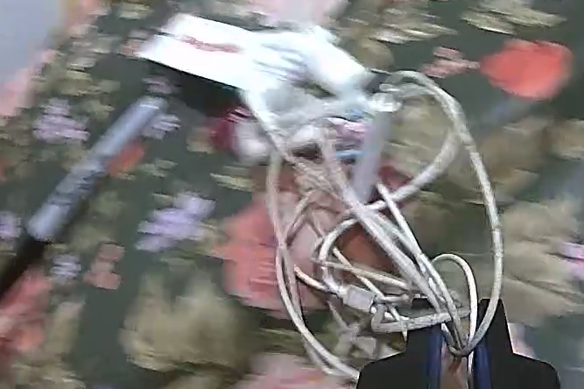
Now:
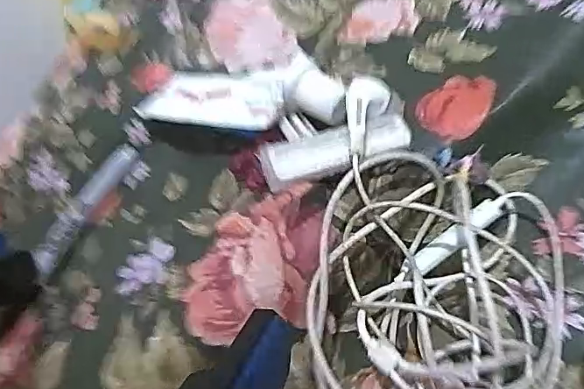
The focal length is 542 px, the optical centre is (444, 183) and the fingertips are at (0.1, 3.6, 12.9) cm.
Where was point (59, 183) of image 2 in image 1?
[73, 133]
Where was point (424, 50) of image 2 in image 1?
[482, 12]
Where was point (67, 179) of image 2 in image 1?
[84, 128]
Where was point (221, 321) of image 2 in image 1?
[264, 279]
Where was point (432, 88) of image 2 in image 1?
[496, 49]
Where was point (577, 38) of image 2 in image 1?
out of view
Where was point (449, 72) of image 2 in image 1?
[513, 34]
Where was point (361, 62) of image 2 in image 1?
[421, 20]
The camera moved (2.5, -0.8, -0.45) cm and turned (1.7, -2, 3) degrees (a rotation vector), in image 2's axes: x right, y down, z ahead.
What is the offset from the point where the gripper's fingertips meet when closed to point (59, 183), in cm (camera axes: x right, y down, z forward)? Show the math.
Same point in image 1: (73, 133)
Lens distortion: too large to triangulate
Depth by eye ~ 21.9 cm
Right of the camera ~ -19.1 cm
Down from the camera ~ 0.0 cm
From the fingertips = (right, down, depth) - fingertips = (-19.1, 0.0, 21.9) - (0.1, 3.6, 12.9) = (-19.2, -3.6, 9.0) cm
Would the fingertips close on that exact spot? no
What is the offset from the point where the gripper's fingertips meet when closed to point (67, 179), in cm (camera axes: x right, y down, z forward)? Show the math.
Same point in image 1: (84, 128)
Lens distortion: too large to triangulate
Depth by eye ~ 21.7 cm
Right of the camera ~ -18.3 cm
Down from the camera ~ -0.2 cm
From the fingertips = (right, down, depth) - fingertips = (-18.3, -0.2, 21.7) - (0.1, 3.6, 12.9) = (-18.4, -3.8, 8.8) cm
Would the fingertips close on that exact spot? no
